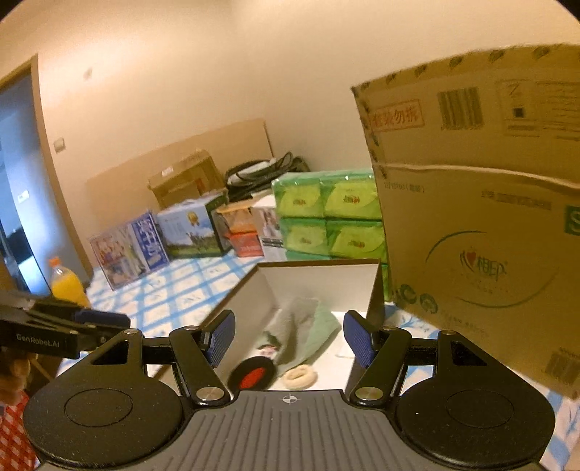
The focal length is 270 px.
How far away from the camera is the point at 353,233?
508 millimetres

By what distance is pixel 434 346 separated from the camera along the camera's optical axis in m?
0.08

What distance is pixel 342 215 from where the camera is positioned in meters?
0.51

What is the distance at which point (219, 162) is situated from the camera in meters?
1.75

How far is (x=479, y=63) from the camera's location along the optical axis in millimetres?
167

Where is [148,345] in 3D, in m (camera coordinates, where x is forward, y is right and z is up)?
(0.082, -0.049, -0.033)

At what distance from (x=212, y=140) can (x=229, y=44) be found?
0.80 metres

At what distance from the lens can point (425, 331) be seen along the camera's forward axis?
1.303 ft

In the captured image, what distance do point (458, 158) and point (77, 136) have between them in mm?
2035

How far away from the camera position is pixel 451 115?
0.23 m

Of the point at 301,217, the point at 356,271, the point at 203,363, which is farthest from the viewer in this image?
the point at 301,217

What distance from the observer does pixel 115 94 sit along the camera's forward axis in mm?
1328

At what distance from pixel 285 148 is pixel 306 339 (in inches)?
60.40

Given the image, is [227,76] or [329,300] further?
[227,76]

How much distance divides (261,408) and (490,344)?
391 millimetres

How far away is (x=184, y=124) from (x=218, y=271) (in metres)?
1.30

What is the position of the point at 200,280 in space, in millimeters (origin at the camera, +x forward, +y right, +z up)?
(809, -274, -93)

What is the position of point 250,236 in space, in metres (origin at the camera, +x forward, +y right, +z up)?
(0.850, -0.121, 0.045)

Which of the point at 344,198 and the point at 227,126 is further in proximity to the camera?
the point at 227,126

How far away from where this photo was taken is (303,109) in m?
1.37

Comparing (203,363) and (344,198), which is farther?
(344,198)

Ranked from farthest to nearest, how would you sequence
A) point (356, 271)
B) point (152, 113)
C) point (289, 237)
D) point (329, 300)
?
point (152, 113) > point (289, 237) > point (329, 300) > point (356, 271)

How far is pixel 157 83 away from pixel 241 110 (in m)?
0.65
